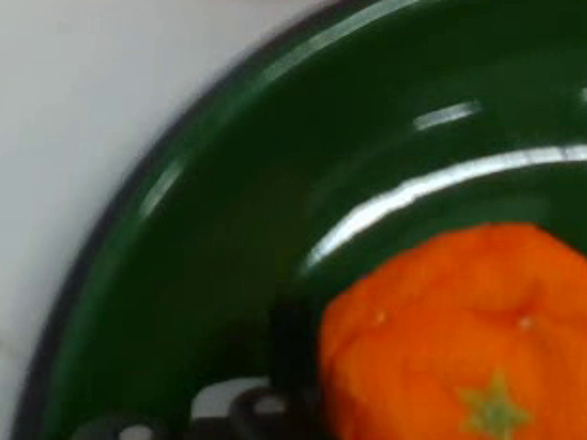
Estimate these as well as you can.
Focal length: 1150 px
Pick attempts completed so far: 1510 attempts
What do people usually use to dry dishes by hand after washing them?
A dish towel
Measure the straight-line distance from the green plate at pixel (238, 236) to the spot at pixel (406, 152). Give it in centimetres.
3.9 centimeters
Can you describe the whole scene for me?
A bright orange, round fruit with a green star-shaped stem end sits in a shiny dark green dish with a dark rim. The dish rests on a pale surface, and light reflects off its glossy inside. Dark, shiny parts that look like a gripper show at the bottom edge.
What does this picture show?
It shows a close view of an orange fruit-like object in a glossy dark green dish on a pale surface.
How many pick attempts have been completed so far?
1510 pick attempts have been completed so far.
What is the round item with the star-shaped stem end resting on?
It is resting on a dark green dish.
